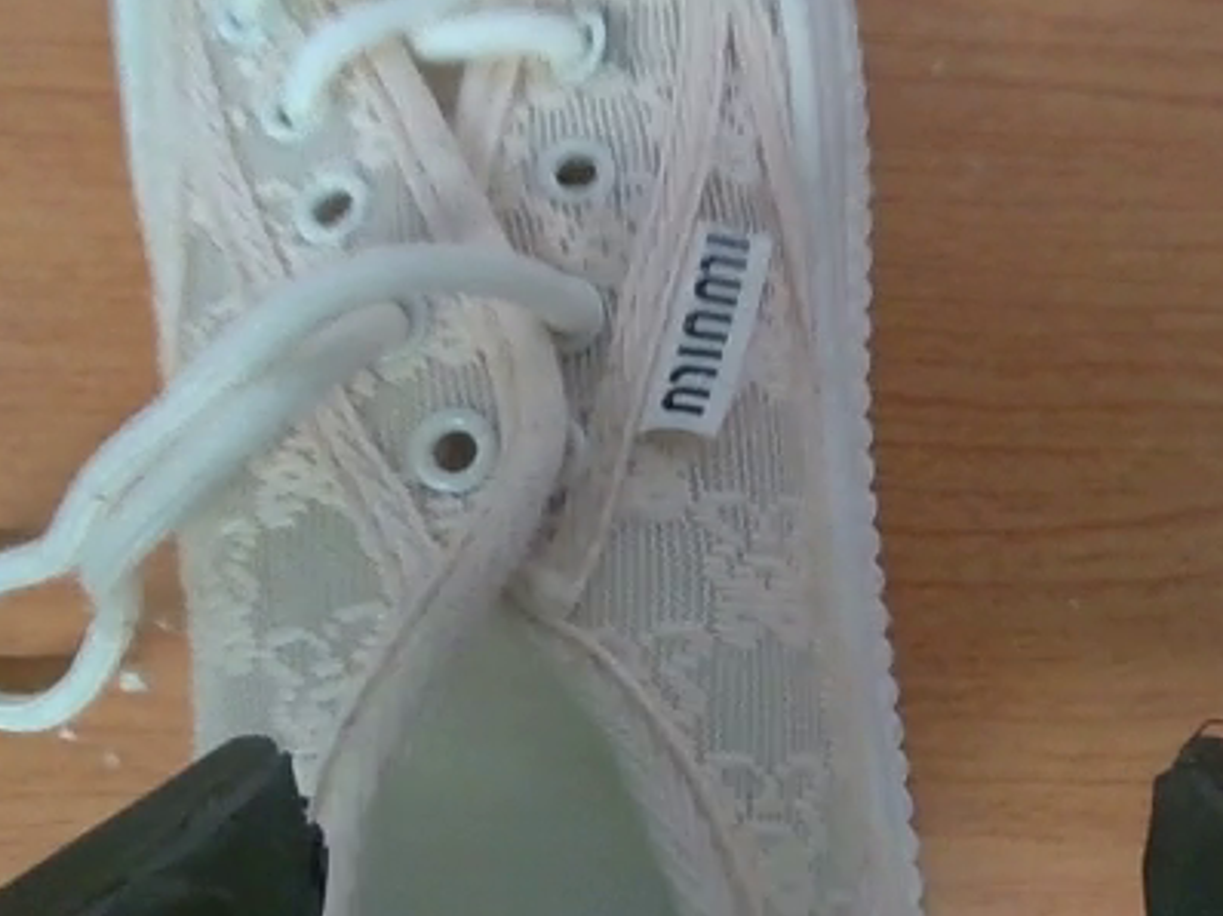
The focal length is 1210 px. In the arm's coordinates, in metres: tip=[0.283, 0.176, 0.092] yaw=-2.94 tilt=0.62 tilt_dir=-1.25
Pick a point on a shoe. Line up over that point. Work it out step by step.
Shoe: pixel (499, 259)
Where the gripper would land: (742, 770)
Offset right in the image ≈ -0.025 m
Offset up in the image ≈ 0.050 m
Image right, in the arm's axes = (cos(yaw), sin(yaw)) = (cos(-2.94), sin(-2.94)) = (-0.980, -0.200)
Image up, in the arm's axes = (-sin(yaw), cos(yaw)) = (0.200, -0.980)
Move = offset right * image right + offset up * image up = -0.025 * (-0.980, -0.200) + 0.050 * (0.200, -0.980) = (0.035, -0.044) m
New position = tip + move = (0.283, 0.176) + (0.035, -0.044) = (0.318, 0.132) m
Distance to move = sqrt(0.035^2 + (-0.044)^2) = 0.056 m
Lined up to begin with (within 0.02 m)? 0.056 >= 0.02, so no
